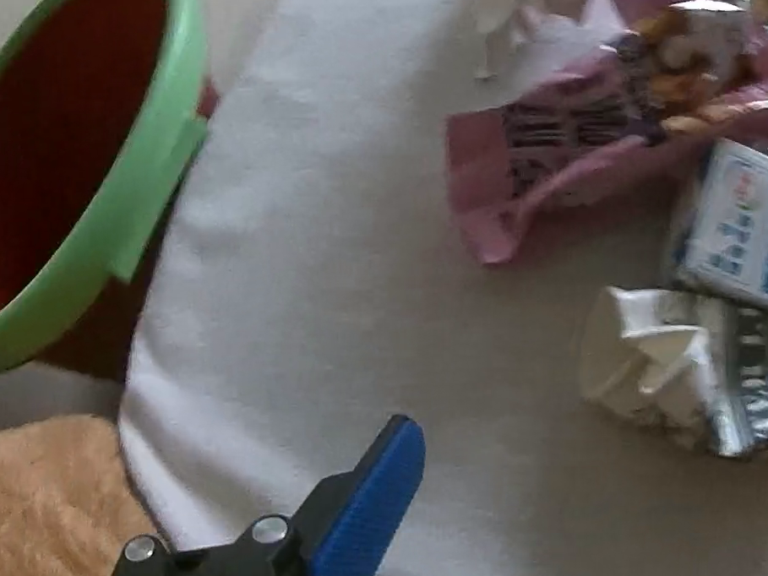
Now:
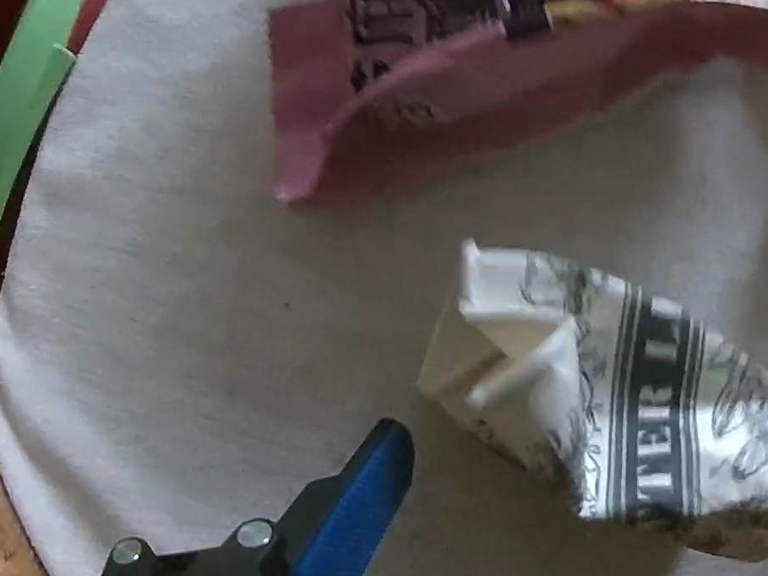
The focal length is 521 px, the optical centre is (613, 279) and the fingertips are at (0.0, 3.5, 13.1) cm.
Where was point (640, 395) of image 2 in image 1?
[741, 372]
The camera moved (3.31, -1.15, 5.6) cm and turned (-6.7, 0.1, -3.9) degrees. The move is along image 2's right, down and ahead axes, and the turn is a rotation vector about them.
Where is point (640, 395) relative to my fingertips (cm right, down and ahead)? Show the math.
Match in image 1: (741, 372)
Lens distortion: small
Without the rotation = (741, 372) rotated by (6.7, -0.1, 3.9) degrees = (734, 318)
Parallax in x = 734 - 640 = 94 px
Pixels from centre = 734 - 613 = 121 px
Depth = (focal length * move right - pixels from centre * move ahead) / parallax = (521 * 3.31 - 121 * 5.6) / 94 = (1724.51 - 677.6) / 94 = 1046.91 / 94 = 11.1 cm
Right of the camera = (x - centre x) * depth / focal length = (640 - 613) * 11.1 / 521 = 0.6 cm
Down from the camera = (y - centre y) * depth / focal length = (395 - 279) * 11.1 / 521 = 2.5 cm
From the fingertips = (right, down, depth) - fingertips = (0.6, 2.5, 11.1) - (0.0, 3.5, 13.1) = (0.6, -1.0, -2.0) cm
Would the fingertips close on that exact spot? maybe
